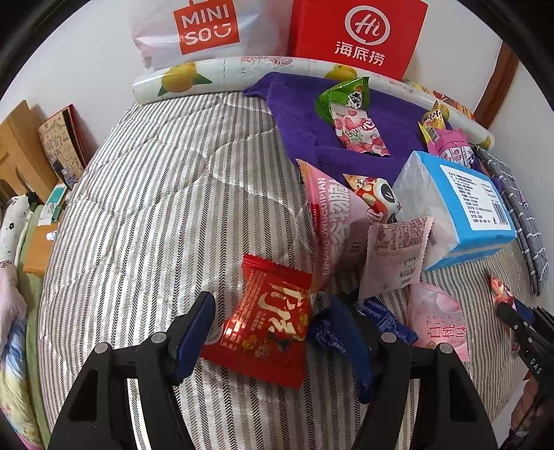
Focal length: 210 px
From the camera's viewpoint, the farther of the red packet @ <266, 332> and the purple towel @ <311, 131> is the purple towel.
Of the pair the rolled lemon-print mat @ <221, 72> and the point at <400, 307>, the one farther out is the rolled lemon-print mat @ <221, 72>.
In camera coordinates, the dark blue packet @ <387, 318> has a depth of 11.3 cm.
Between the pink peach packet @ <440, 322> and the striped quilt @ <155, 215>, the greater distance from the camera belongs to the striped quilt.
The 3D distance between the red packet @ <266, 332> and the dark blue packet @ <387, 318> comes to 7.6 cm.
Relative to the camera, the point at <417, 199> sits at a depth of 14.5 cm.
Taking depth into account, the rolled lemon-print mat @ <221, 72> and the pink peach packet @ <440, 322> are 37.5 cm apart.
